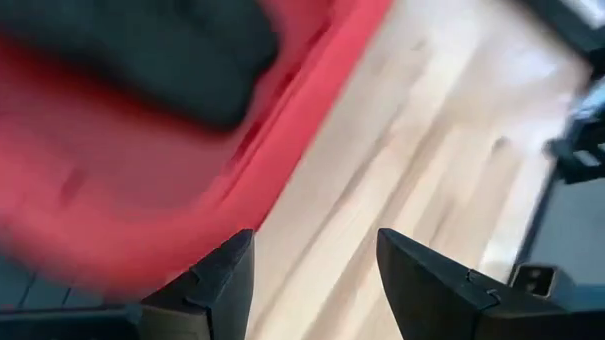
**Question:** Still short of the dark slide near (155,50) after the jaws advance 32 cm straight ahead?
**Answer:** No.

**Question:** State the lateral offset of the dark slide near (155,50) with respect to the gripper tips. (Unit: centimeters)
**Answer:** 12.5 cm to the left.

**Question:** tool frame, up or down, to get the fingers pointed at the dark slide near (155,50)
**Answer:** Up.

